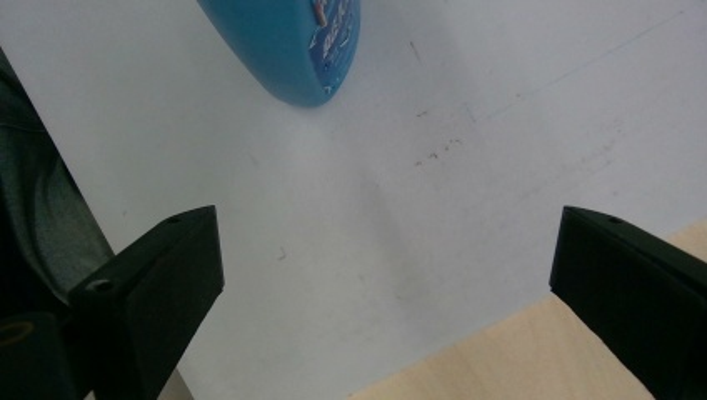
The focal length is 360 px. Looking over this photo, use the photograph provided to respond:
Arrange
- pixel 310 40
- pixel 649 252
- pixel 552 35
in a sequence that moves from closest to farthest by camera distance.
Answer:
1. pixel 649 252
2. pixel 310 40
3. pixel 552 35

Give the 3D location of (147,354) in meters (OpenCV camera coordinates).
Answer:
(-0.037, 0.028, 0.064)

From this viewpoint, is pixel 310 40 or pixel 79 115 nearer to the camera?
pixel 310 40

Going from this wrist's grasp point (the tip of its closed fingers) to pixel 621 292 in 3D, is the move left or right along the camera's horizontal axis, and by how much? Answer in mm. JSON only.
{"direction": "right", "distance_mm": 47}

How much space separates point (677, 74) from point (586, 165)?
8.1 cm

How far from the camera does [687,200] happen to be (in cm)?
23.2

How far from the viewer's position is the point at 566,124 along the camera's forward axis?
0.759ft

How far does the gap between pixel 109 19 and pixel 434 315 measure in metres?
0.287

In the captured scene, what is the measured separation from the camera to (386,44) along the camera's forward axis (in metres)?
0.231

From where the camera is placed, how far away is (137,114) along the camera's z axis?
0.236 m

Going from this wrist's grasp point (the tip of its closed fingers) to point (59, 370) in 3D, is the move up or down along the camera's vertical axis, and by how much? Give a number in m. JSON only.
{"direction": "down", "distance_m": 0.018}

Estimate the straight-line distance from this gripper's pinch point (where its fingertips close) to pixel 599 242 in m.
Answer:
0.056

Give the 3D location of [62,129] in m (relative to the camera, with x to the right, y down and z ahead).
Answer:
(-0.192, -0.047, 0.238)

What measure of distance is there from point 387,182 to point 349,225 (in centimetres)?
3.8

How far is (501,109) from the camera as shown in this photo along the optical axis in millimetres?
232

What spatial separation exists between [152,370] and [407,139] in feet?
0.641

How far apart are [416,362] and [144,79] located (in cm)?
25.8

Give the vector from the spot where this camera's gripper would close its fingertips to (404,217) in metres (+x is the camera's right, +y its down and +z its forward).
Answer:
(0.024, 0.005, 0.123)

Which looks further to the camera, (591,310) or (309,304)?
(309,304)

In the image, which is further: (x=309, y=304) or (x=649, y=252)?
(x=309, y=304)

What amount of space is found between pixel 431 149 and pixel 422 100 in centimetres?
3.1

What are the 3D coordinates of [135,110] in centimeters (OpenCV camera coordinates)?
(-14.2, -5.8, 23.6)

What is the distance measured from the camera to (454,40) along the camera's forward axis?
0.230 metres

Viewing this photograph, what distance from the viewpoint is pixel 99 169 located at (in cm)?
23.8

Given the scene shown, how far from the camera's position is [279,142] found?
235mm

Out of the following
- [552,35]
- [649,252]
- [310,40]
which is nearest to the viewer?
[649,252]

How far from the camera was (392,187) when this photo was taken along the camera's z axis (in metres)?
0.235
